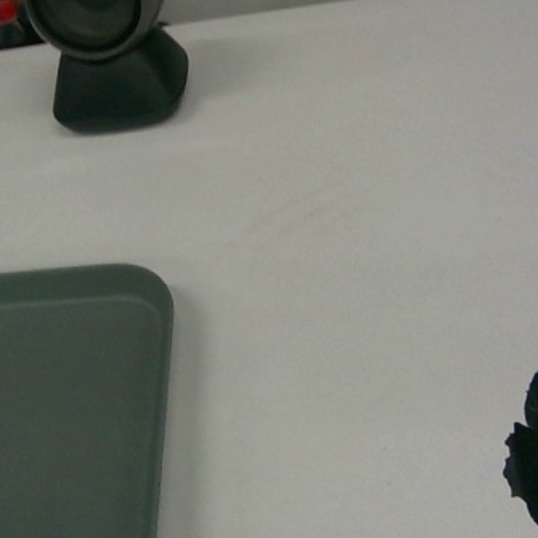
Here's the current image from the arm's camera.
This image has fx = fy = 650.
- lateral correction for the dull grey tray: left
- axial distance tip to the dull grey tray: 0.17 metres
